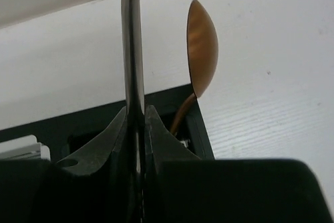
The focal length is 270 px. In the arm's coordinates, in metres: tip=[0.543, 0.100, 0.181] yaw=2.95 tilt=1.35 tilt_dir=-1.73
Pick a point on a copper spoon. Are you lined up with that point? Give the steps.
Copper spoon: at (202, 45)
Where the gripper would land if lowered vertically: (165, 158)
Offset right in the picture: about 0.036 m
Offset up in the picture: about 0.019 m
Picture right, in the arm's axes = (cos(yaw), sin(yaw)) = (cos(2.95), sin(2.95)) = (-0.982, 0.190)
Picture up, in the arm's axes = (-sin(yaw), cos(yaw)) = (-0.190, -0.982)
Move = offset right * picture right + offset up * picture up = 0.036 * (-0.982, 0.190) + 0.019 * (-0.190, -0.982) = (-0.039, -0.012) m
Target = tip + move = (0.543, 0.100) + (-0.039, -0.012) = (0.504, 0.088) m
Distance to move = sqrt((-0.039)^2 + (-0.012)^2) = 0.041 m
Lined up (within 0.02 m)? 0.041 >= 0.02, so no
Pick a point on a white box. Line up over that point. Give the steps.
White box: at (8, 151)
Where the gripper would land if lowered vertically: (165, 158)
Offset right in the picture: about -0.089 m
Offset up in the picture: about -0.015 m (measured in the arm's xy plane; from this camera angle, the point appears above the landing spot)
Picture right, in the arm's axes = (cos(yaw), sin(yaw)) = (cos(2.95), sin(2.95)) = (-0.982, 0.190)
Picture up, in the arm's axes = (-sin(yaw), cos(yaw)) = (-0.190, -0.982)
Move = offset right * picture right + offset up * picture up = -0.089 * (-0.982, 0.190) + (-0.015) * (-0.190, -0.982) = (0.090, -0.002) m
Target = tip + move = (0.543, 0.100) + (0.090, -0.002) = (0.633, 0.098) m
Distance to move = sqrt(0.090^2 + (-0.002)^2) = 0.090 m
Already lined up (within 0.02 m)? 0.090 >= 0.02, so no
